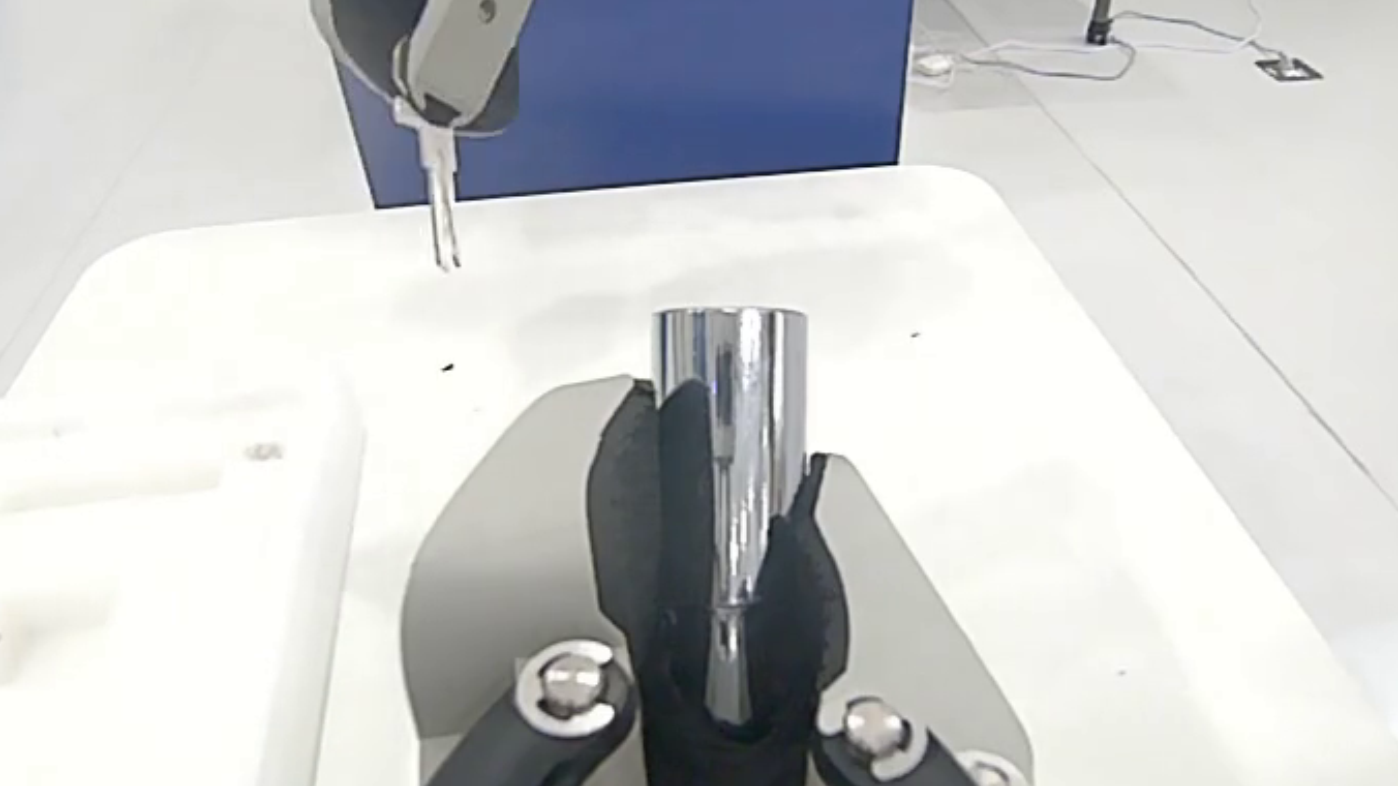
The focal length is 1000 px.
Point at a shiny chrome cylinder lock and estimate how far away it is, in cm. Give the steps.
Position in the image: (726, 371)
Opposite edges: (728, 307), (728, 724)
Apparent span = 724 − 307 = 417 px
Actual span ≈ 4.9 cm
Depth = focal length × actual span ÷ apparent span = 1000 × 4.9 ÷ 417 = 11.8 cm
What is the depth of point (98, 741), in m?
0.326
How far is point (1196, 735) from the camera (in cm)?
35.4
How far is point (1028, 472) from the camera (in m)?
0.460
